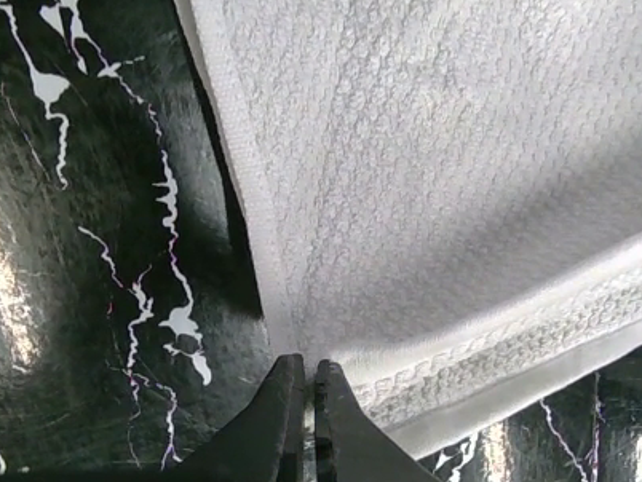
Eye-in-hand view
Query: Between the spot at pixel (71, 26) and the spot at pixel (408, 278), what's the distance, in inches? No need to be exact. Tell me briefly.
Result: The distance from the spot at pixel (71, 26) to the spot at pixel (408, 278) is 4 inches.
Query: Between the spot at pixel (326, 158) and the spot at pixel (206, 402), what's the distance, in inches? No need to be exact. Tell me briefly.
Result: The distance from the spot at pixel (326, 158) to the spot at pixel (206, 402) is 3 inches.
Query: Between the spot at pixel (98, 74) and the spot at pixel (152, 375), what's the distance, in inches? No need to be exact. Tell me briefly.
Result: The distance from the spot at pixel (98, 74) to the spot at pixel (152, 375) is 3 inches.
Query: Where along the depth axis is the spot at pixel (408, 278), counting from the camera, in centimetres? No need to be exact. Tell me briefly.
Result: The spot at pixel (408, 278) appears at a camera distance of 18 centimetres.
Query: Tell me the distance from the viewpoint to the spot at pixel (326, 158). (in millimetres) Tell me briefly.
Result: Along the camera's viewing axis, the spot at pixel (326, 158) is 169 millimetres out.
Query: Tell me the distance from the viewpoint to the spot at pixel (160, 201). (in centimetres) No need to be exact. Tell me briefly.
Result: From the viewpoint of this photo, the spot at pixel (160, 201) is 17 centimetres away.
